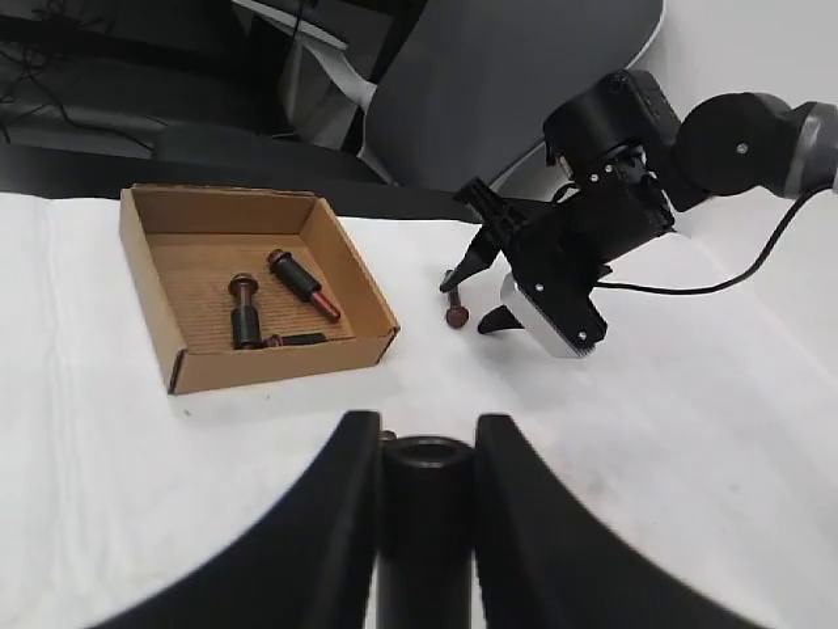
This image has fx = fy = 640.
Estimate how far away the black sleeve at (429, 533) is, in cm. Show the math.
Physical span: about 1.5 cm
Edges: (382, 531), (473, 535)
Apparent span = sqrt((473 - 382)^2 + (535 - 531)^2) = 91 px
Distance = focal length * physical span / apparent span = 640 * 1.5 / 91 = 10.5 cm
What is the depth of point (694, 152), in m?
0.392
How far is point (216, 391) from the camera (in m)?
0.404
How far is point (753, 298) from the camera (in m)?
0.843
